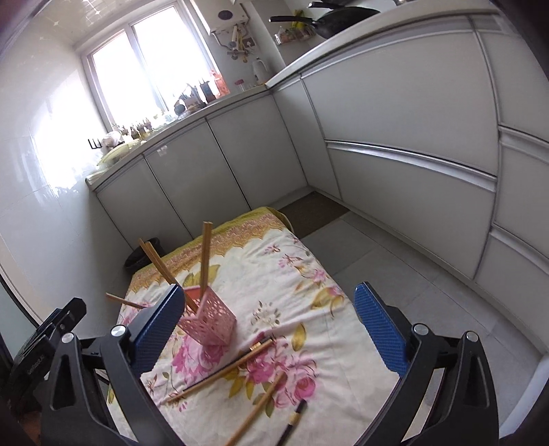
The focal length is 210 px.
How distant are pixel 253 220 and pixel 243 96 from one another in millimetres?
776

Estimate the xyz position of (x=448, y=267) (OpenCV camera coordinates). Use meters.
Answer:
(0.570, 0.128, 0.491)

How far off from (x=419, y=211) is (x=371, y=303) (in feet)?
1.98

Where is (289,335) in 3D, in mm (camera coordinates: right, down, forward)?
(31, 178, 315)

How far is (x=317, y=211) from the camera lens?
1.20m

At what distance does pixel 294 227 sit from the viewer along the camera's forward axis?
1.16m

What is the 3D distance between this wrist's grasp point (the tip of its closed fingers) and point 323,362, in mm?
212

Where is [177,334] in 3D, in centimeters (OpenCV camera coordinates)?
(-21.2, 24.4, 40.2)

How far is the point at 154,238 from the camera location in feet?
3.55

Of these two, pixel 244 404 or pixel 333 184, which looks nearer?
pixel 244 404

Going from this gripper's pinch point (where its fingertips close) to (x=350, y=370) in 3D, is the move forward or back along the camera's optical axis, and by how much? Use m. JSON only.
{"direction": "forward", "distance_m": 0.093}

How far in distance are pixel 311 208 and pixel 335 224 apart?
10.16 inches

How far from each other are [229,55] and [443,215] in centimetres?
178.8

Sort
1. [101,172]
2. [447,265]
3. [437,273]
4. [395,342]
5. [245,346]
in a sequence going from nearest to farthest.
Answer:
1. [395,342]
2. [245,346]
3. [447,265]
4. [437,273]
5. [101,172]

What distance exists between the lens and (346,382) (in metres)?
0.21

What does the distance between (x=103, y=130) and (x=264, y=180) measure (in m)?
1.49

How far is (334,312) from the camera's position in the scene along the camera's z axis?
12.38 inches

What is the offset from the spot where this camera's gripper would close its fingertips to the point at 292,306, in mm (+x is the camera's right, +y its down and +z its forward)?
(38, 106, 235)

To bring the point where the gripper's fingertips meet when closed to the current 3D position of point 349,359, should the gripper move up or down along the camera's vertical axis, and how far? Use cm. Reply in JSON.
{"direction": "down", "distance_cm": 14.7}

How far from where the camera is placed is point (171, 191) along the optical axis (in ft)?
3.62

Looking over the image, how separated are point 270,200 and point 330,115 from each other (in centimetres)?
71.1

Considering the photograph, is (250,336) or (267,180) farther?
(267,180)

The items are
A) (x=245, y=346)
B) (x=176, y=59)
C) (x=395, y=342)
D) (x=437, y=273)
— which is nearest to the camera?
(x=395, y=342)

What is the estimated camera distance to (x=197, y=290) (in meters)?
0.36

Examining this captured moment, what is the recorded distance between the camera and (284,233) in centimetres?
57.0

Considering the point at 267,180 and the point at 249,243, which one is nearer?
the point at 249,243

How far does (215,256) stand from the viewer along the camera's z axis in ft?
2.00
